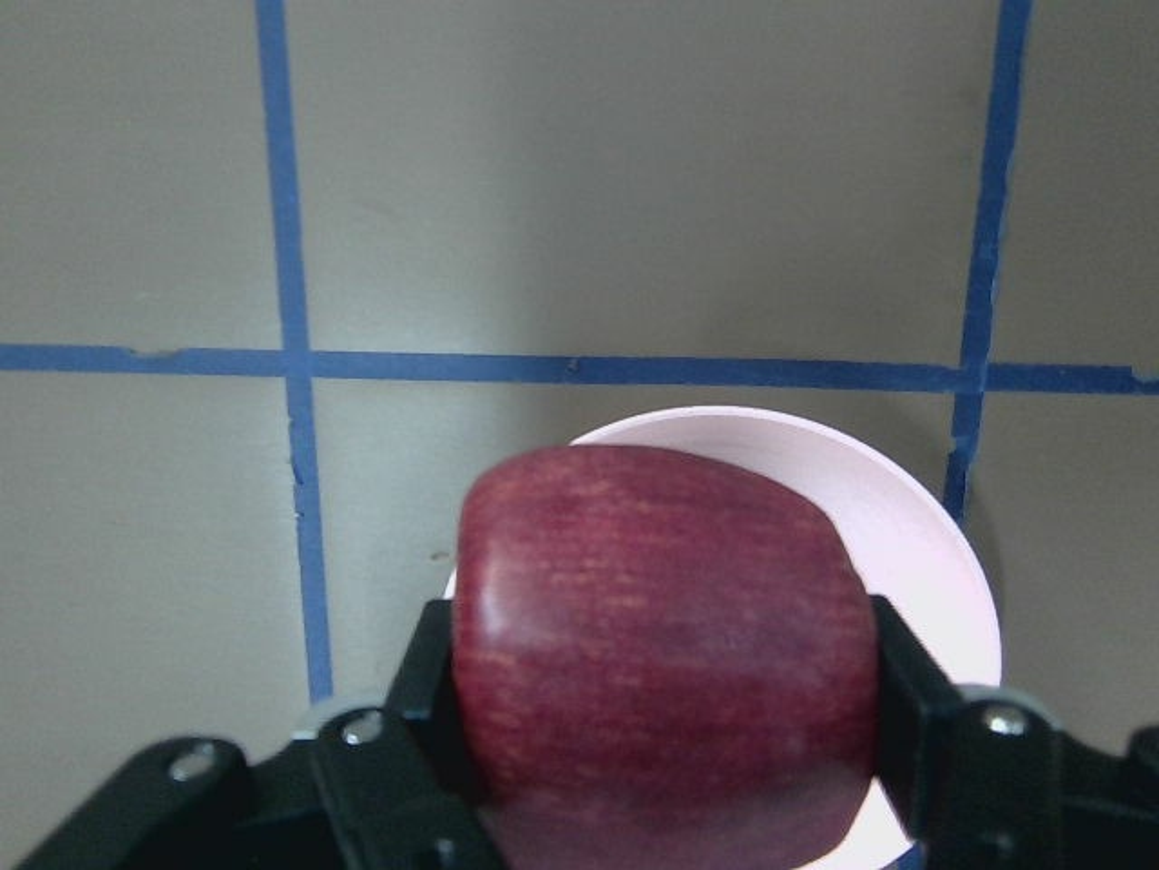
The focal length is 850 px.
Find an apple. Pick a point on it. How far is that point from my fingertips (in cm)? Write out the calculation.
Where the fingertips would meet: pixel (655, 637), depth ≈ 15.9 cm
Apple: pixel (665, 635), depth ≈ 11.8 cm
Forward = object depth - fingertip depth = 11.8 - 15.9 = -4.1 cm
Right of the fingertips ≈ -0.2 cm
Down from the fingertips ≈ -1.0 cm
Distance = √(forward² + right² + down²) = √((-4.1)² + (-0.2)² + (-1.0)²) = 4.2 cm
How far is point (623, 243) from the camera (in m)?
0.291
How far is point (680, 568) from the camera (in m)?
0.123
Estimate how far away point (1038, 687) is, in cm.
32.1
